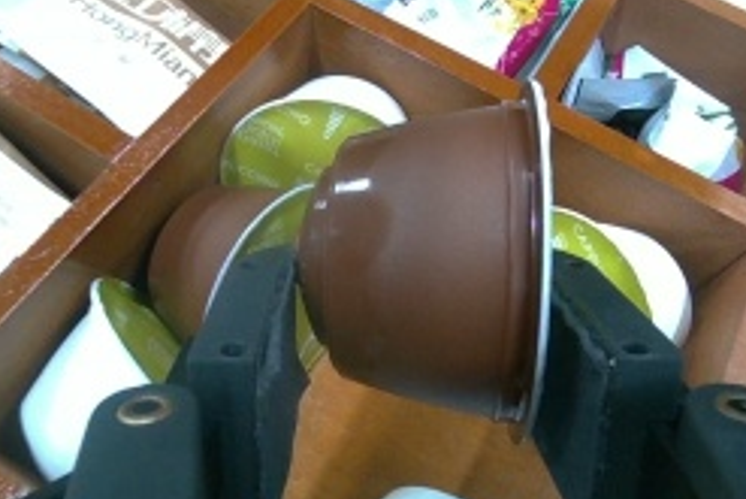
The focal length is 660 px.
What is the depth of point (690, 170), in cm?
14.7
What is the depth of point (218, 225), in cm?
13.6
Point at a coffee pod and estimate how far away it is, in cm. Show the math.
Position in the image: (119, 349)
Endpoints: (25, 432), (147, 310)
Size in the image = √((147 - 25)² + (432 - 310)²) = 173 px
Real size ≈ 3.3 cm
Depth = focal length × real size / size in the image = 660 × 3.3 / 173 = 12.6 cm
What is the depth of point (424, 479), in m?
0.156
